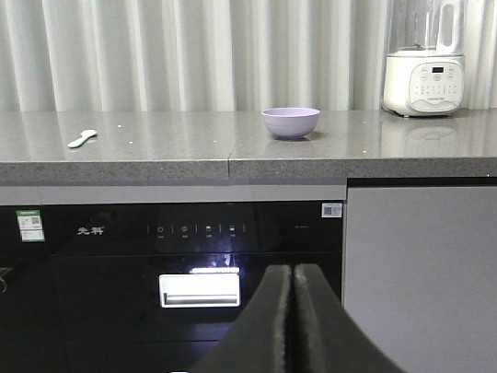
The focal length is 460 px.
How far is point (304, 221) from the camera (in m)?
0.897
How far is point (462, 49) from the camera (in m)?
1.242
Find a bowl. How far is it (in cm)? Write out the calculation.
Position in the image: (289, 122)
Edge pixels: (264, 122), (317, 122)
Size in pixels = 317 - 264 = 53 px
True size ≈ 11.4 cm
Distance from the camera = focal length × true size / size in pixels = 460 × 11.4 / 53 = 98.9 cm
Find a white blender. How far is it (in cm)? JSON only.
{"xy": [424, 67], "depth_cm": 120.6}
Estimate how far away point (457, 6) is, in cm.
120.1
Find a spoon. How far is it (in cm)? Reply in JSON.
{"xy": [85, 138], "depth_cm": 100.5}
